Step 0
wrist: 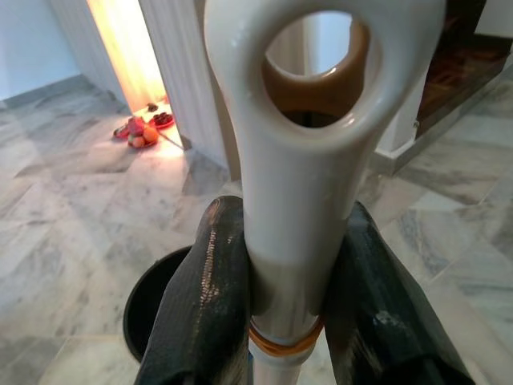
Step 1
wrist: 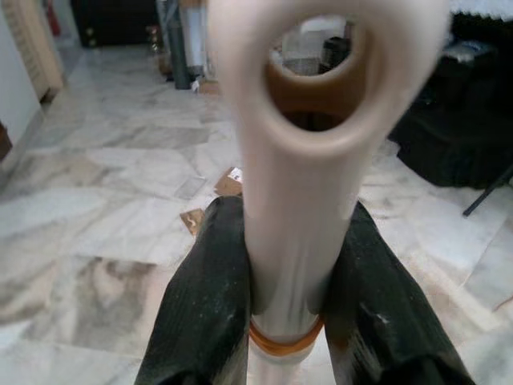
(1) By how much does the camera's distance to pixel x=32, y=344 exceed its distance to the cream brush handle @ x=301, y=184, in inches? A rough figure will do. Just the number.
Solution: 31
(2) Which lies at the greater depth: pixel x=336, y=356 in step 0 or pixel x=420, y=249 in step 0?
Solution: pixel x=420, y=249 in step 0
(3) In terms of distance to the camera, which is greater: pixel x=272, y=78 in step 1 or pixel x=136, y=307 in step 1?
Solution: pixel x=136, y=307 in step 1
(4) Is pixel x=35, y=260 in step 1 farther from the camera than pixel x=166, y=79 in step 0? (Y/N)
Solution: N.
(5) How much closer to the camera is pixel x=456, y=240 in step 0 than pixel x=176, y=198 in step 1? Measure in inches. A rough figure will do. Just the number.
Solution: 15
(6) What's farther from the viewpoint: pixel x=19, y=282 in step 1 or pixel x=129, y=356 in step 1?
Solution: pixel x=19, y=282 in step 1
